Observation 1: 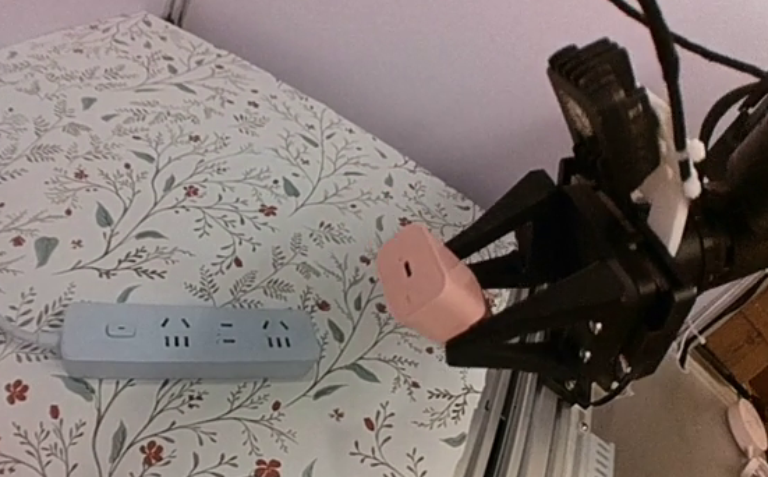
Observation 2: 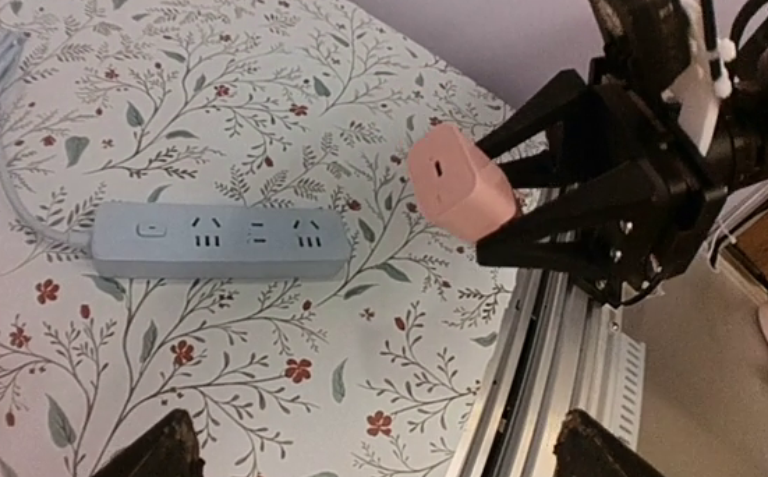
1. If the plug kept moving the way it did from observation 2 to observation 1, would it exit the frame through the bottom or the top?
the bottom
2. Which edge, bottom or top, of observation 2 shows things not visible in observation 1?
bottom
